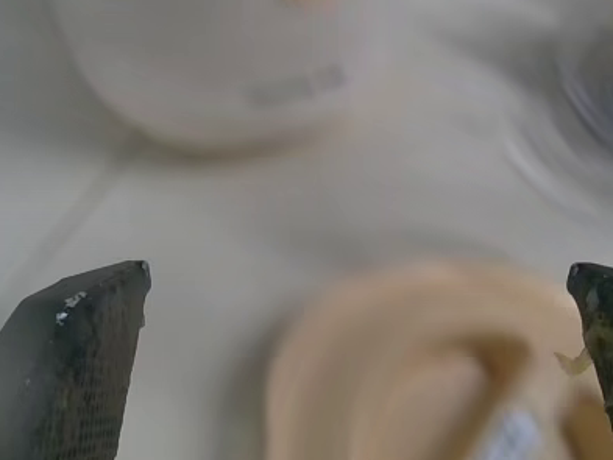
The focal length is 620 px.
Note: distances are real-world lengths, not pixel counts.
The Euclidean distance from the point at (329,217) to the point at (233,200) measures 3.5 centimetres.
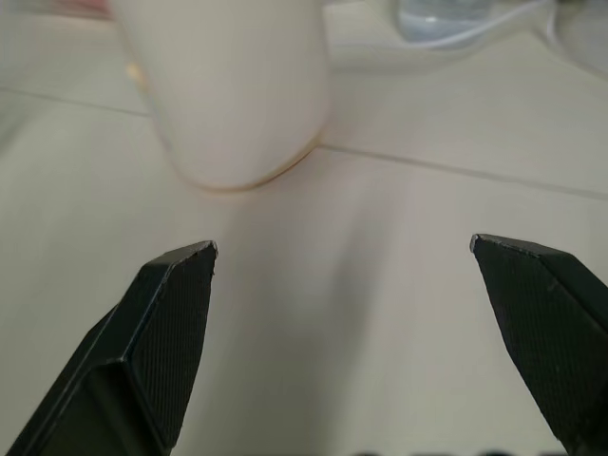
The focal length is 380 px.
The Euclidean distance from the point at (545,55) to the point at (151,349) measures 40.1 centimetres.
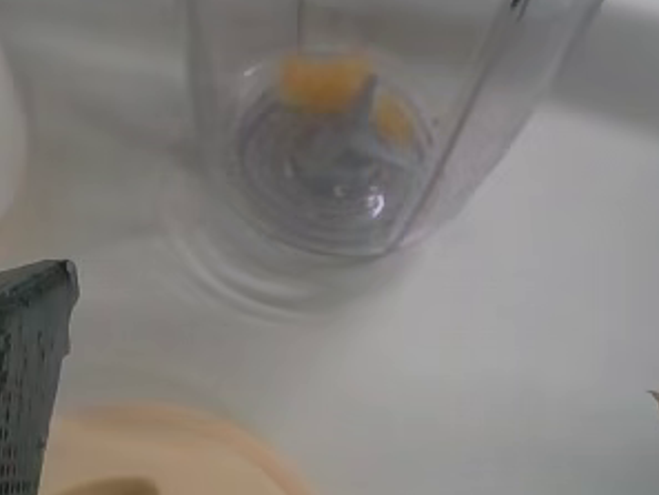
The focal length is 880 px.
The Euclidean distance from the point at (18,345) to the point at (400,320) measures 23.5 centimetres.
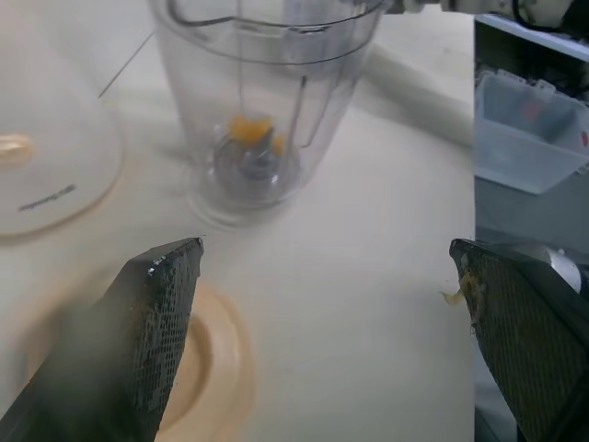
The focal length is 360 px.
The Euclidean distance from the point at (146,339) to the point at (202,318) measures 17.8 centimetres.
